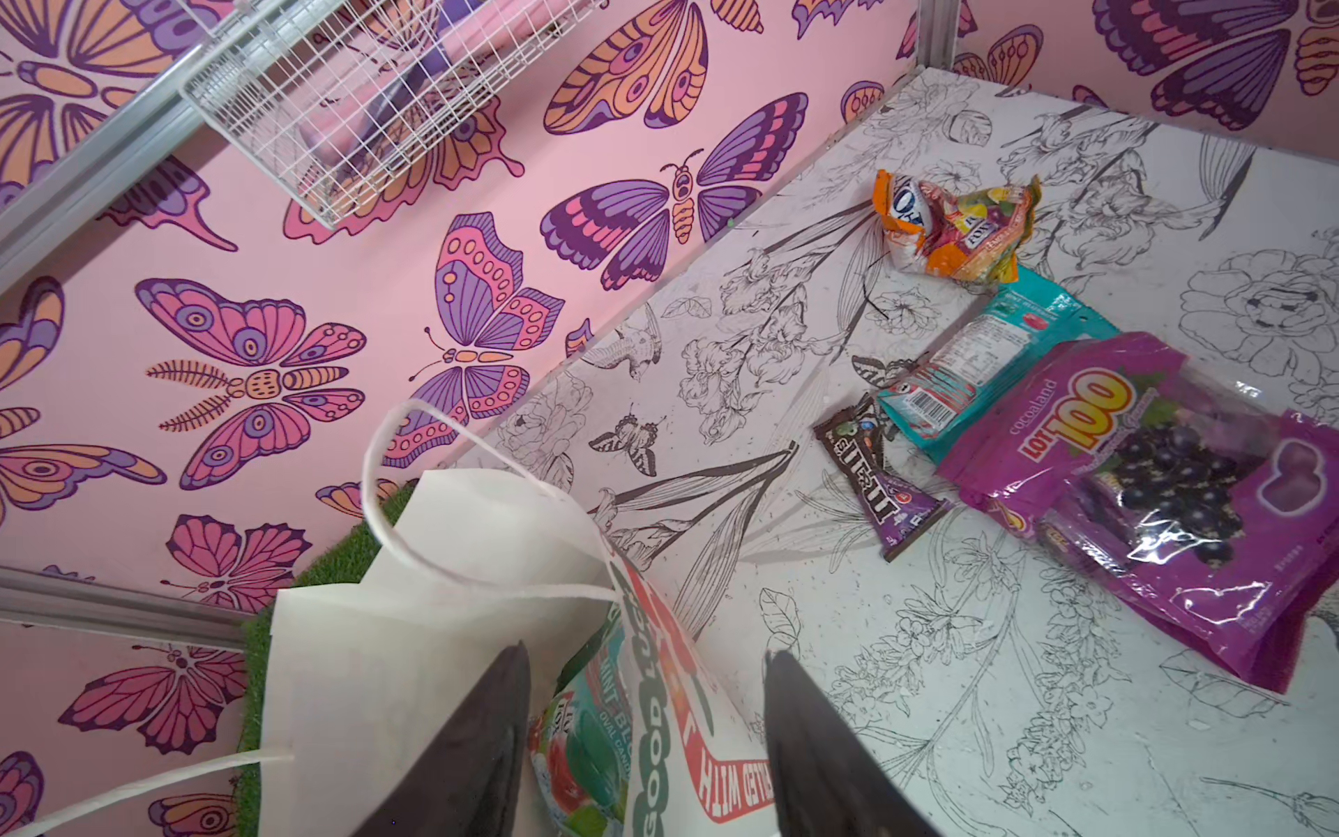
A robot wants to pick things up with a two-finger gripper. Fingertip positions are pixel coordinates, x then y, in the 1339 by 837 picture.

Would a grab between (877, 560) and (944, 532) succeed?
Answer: No

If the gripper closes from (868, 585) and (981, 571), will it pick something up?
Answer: No

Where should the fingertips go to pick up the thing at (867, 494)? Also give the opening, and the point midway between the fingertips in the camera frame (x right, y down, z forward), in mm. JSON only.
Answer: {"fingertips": [[840, 493], [902, 466]], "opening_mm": 53, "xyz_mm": [188, 55, 393]}

